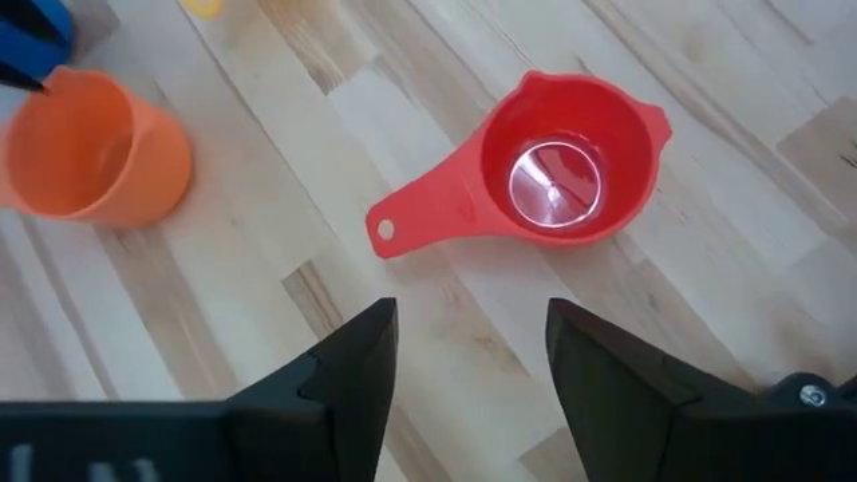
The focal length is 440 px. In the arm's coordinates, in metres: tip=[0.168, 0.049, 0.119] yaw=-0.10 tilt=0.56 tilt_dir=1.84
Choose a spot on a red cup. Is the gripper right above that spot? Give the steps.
Red cup: pixel (545, 181)
Where the gripper would land: (508, 317)
Gap right in the picture ≈ 0.023 m
Gap up in the picture ≈ 0.073 m
Picture right, in the arm's axes = (cos(yaw), sin(yaw)) = (cos(-0.10), sin(-0.10)) = (0.995, -0.100)
Picture up, in the arm's axes = (-sin(yaw), cos(yaw)) = (0.100, 0.995)
Move = gap right × picture right + gap up × picture up = 0.023 × (0.995, -0.100) + 0.073 × (0.100, 0.995) = (0.030, 0.070) m
Target = tip + move = (0.168, 0.049) + (0.030, 0.070) = (0.198, 0.119) m
Length of the move = √(0.030² + 0.070²) = 0.076 m
Lined up (within 0.02 m)? 0.076 ≥ 0.02, so no
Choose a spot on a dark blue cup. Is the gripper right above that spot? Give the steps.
Dark blue cup: pixel (34, 55)
Where the gripper would land: (508, 317)
Gap right in the picture ≈ -0.303 m
Gap up in the picture ≈ 0.171 m
Picture right, in the arm's axes = (cos(yaw), sin(yaw)) = (cos(-0.10), sin(-0.10)) = (0.995, -0.100)
Picture up, in the arm's axes = (-sin(yaw), cos(yaw)) = (0.100, 0.995)
Move = gap right × picture right + gap up × picture up = -0.303 × (0.995, -0.100) + 0.171 × (0.100, 0.995) = (-0.284, 0.200) m
Target = tip + move = (0.168, 0.049) + (-0.284, 0.200) = (-0.116, 0.249) m
Length of the move = √((-0.284)² + 0.200²) = 0.347 m
Lined up (within 0.02 m)? 0.347 ≥ 0.02, so no
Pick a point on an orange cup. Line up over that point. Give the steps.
Orange cup: pixel (97, 162)
Where the gripper would land: (508, 317)
Gap right in the picture ≈ -0.261 m
Gap up in the picture ≈ 0.099 m
Picture right, in the arm's axes = (cos(yaw), sin(yaw)) = (cos(-0.10), sin(-0.10)) = (0.995, -0.100)
Picture up, in the arm's axes = (-sin(yaw), cos(yaw)) = (0.100, 0.995)
Move = gap right × picture right + gap up × picture up = -0.261 × (0.995, -0.100) + 0.099 × (0.100, 0.995) = (-0.250, 0.125) m
Target = tip + move = (0.168, 0.049) + (-0.250, 0.125) = (-0.082, 0.174) m
Length of the move = √((-0.250)² + 0.125²) = 0.280 m
Lined up before the move (within 0.02 m)? 0.280 ≥ 0.02, so no
